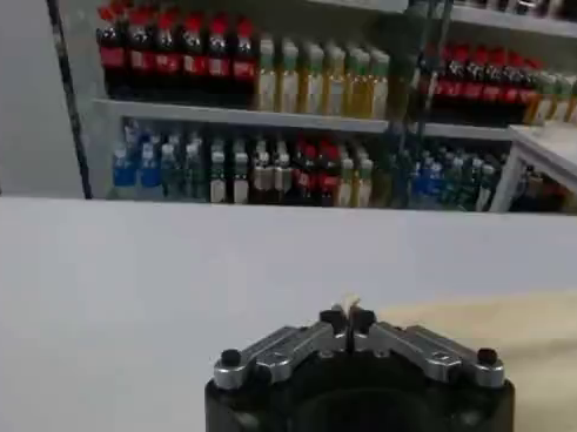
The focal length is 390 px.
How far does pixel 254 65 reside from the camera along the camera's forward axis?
118.8cm

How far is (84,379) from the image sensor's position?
11.34 inches

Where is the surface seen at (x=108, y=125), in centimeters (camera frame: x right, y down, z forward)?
(-60.2, -30.7, 136.7)

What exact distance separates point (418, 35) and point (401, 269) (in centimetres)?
90.5

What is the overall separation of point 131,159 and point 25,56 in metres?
0.813

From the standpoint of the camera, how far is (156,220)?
48.7cm

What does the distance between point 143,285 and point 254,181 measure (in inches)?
38.00

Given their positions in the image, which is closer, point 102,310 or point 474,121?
point 102,310

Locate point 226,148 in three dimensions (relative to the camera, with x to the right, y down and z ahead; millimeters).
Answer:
(-211, -233, 1371)

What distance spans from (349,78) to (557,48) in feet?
3.337

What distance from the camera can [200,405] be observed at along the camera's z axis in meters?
0.274

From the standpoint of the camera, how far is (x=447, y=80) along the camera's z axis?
1253 mm

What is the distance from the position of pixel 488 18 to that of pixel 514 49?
0.446m

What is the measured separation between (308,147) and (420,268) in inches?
36.70

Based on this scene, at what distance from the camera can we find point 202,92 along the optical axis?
1.220 meters

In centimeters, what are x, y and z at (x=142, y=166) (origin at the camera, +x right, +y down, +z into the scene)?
(-44.8, -15.4, 124.9)

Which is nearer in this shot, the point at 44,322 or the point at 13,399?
the point at 13,399

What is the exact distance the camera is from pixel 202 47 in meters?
1.157

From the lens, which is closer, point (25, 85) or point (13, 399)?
point (13, 399)

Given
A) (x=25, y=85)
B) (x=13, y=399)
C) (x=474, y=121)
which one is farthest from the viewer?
(x=25, y=85)

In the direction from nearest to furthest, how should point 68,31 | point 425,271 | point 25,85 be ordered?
1. point 425,271
2. point 68,31
3. point 25,85

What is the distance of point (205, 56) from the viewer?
1.156 meters

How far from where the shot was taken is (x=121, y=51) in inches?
44.41
